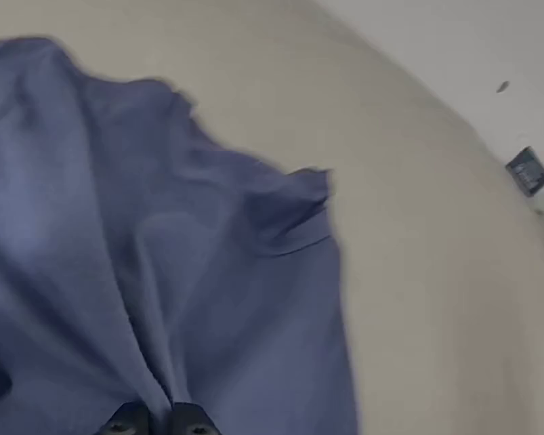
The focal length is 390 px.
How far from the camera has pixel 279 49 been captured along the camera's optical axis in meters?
0.489

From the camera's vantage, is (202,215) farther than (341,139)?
No

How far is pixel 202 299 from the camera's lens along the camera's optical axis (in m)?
0.201

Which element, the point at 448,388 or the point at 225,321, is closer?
the point at 225,321

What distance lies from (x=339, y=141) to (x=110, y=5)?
0.922 ft

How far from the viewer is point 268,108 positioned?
0.373 meters

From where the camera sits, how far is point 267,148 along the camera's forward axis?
0.331m

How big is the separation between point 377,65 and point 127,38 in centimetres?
62.5

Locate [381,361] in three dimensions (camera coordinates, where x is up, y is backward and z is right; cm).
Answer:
(-10.5, -27.5, 8.7)

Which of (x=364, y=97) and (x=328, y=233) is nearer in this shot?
(x=328, y=233)

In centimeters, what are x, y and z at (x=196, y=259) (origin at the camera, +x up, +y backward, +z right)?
(-2.3, -20.8, -4.1)

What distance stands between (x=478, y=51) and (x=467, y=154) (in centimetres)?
41.0

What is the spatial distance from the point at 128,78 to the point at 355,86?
40.0 cm

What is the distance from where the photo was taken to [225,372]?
0.604ft

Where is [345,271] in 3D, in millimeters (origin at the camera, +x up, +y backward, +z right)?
(-41, -301, 59)

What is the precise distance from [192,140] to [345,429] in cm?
21.9

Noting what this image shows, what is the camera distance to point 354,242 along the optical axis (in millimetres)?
331

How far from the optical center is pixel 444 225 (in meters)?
0.483

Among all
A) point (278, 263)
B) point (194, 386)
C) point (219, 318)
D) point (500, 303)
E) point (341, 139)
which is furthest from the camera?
point (500, 303)

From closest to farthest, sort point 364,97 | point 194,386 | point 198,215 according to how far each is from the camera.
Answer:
point 194,386, point 198,215, point 364,97

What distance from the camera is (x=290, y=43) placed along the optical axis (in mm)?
534

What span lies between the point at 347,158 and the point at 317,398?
262 mm

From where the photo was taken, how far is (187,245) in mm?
208
